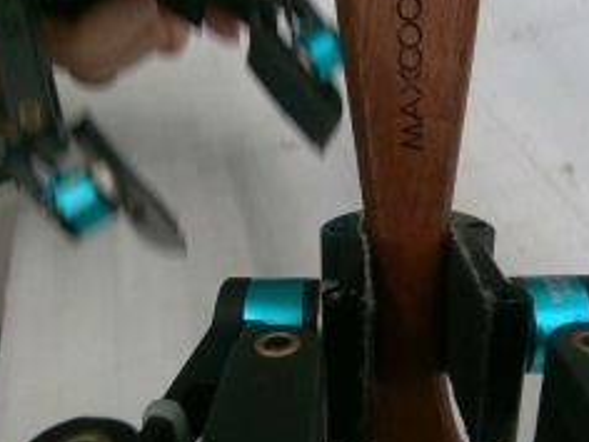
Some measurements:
Given the surface at (248,21) and the surface at (475,365), the farther one from the lens is the surface at (248,21).
The real-world distance between the surface at (475,365) and the surface at (248,21) is approximately 12.7 cm.
Of the surface at (385,343) and the surface at (293,328), nearest the camera position is the surface at (293,328).
